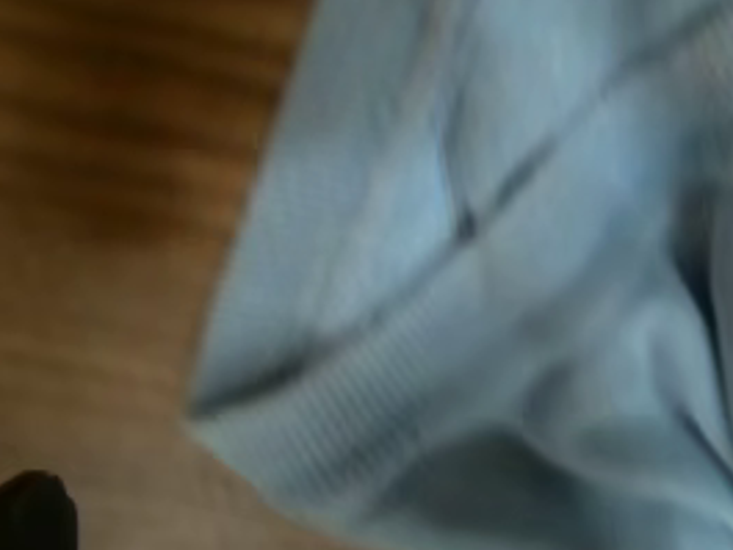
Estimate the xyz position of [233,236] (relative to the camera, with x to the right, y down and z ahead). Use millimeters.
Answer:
(-19, -6, 134)

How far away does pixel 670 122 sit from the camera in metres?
0.129

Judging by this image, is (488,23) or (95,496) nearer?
(488,23)

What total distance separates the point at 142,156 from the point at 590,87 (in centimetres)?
6.6

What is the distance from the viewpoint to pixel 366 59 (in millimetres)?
127

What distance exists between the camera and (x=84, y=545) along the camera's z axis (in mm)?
149

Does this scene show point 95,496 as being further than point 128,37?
Yes

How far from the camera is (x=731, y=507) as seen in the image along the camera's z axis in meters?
0.145

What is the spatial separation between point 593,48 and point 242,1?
51 mm

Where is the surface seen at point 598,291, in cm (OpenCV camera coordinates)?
(3.6, 0.2, 13.7)

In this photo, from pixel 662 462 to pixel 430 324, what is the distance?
4.5 cm

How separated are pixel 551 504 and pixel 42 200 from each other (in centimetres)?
9.1

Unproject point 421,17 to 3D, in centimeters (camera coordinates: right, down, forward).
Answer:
(0.8, -3.7, 12.5)

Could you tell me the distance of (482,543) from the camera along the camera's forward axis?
0.149 m

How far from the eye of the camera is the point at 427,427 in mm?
143

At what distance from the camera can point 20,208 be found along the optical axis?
13.3 cm

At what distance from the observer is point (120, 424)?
0.143 meters

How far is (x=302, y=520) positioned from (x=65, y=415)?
0.040 meters

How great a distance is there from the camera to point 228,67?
0.127 metres

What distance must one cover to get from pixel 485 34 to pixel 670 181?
1.41 inches
